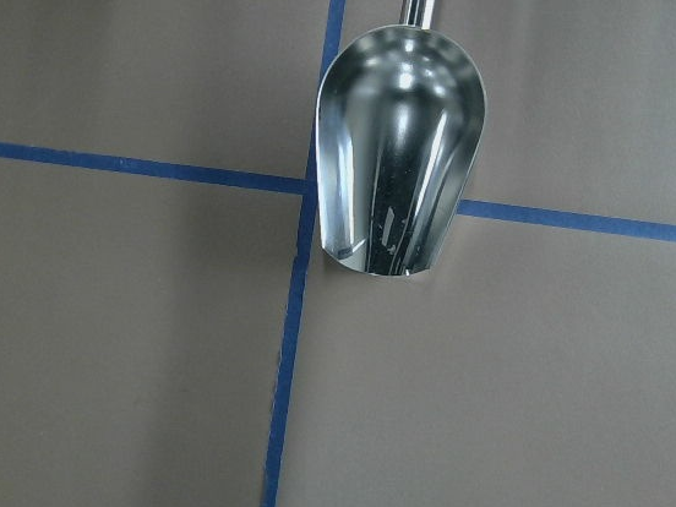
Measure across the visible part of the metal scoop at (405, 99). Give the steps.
Real size ≈ 9.5 cm
Edge pixels: (317, 99), (484, 99)
Size in the image = 484 - 317 = 167 px
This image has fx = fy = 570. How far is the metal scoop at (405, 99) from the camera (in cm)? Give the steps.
Distance from the camera = focal length * real size / size in the image = 570 * 9.5 / 167 = 32.4 cm
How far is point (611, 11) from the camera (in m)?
0.362
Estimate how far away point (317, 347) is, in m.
0.359
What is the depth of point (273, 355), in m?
0.359
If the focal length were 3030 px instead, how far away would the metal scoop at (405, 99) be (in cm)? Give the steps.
Distance from the camera = focal length * real size / size in the image = 3030 * 9.5 / 167 = 172.4 cm
